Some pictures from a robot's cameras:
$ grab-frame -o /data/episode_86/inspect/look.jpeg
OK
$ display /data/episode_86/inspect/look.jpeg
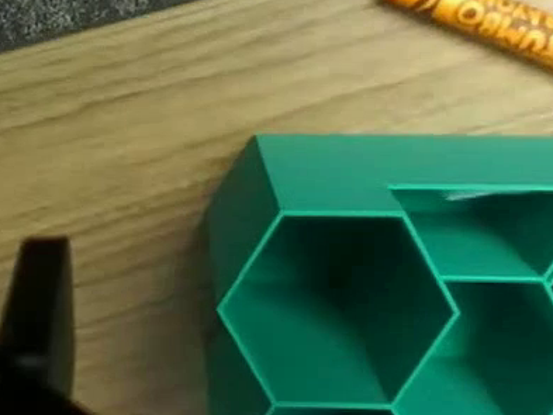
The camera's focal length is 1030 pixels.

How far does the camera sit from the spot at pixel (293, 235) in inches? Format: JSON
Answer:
{"answer_in": 13.8}
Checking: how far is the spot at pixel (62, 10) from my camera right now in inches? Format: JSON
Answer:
{"answer_in": 41.8}
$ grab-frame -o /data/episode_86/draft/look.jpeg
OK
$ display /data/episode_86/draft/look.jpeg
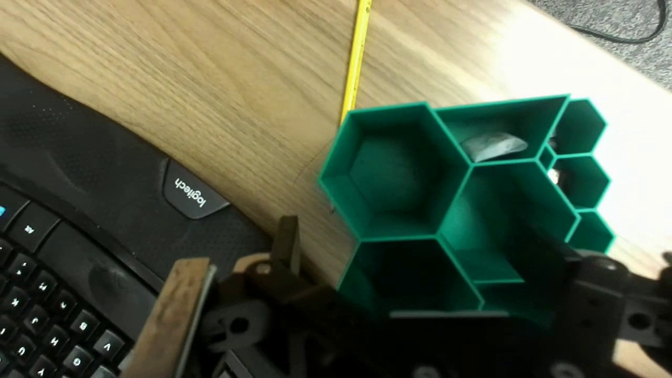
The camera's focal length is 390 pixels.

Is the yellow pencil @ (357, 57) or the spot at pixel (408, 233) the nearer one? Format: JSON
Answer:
{"answer": "spot at pixel (408, 233)"}
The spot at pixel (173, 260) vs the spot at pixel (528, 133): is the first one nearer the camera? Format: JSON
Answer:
{"answer": false}
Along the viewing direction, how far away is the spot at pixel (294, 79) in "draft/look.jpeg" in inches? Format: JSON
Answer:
{"answer_in": 9.8}
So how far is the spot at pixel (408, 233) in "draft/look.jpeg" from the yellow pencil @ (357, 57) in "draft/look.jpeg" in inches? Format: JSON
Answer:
{"answer_in": 4.9}
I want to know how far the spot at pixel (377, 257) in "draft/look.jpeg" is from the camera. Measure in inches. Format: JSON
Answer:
{"answer_in": 9.2}
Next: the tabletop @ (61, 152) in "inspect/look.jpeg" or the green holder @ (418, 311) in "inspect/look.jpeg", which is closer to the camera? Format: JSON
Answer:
{"answer": "green holder"}
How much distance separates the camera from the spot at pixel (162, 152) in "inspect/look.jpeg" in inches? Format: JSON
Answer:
{"answer_in": 14.0}
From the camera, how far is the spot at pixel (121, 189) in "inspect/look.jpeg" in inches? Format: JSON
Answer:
{"answer_in": 14.1}
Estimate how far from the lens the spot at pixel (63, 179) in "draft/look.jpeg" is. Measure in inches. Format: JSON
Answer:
{"answer_in": 9.6}
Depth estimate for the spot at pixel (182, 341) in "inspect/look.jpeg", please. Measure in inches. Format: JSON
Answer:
{"answer_in": 14.7}
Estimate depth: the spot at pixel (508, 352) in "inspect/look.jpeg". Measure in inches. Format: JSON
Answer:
{"answer_in": 12.2}
